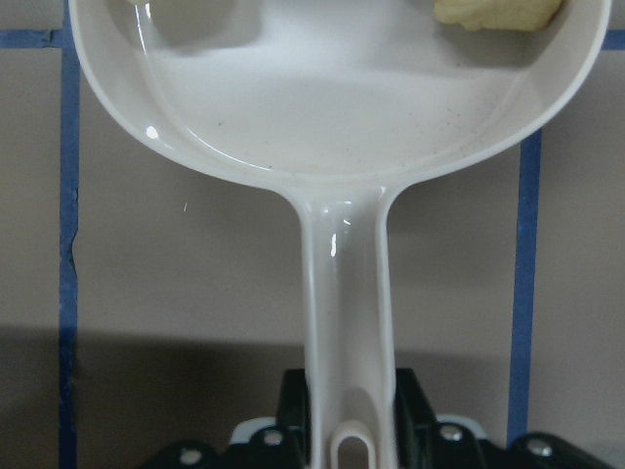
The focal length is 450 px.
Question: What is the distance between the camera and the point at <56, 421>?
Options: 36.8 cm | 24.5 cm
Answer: 24.5 cm

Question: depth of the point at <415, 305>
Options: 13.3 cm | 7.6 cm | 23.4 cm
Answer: 23.4 cm

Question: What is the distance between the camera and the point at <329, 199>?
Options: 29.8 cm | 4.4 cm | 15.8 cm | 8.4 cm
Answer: 15.8 cm

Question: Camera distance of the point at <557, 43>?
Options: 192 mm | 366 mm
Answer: 192 mm

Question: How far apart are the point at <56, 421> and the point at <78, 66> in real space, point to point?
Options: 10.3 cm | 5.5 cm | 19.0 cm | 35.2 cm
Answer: 19.0 cm

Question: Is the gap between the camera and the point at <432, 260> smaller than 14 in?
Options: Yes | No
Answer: Yes

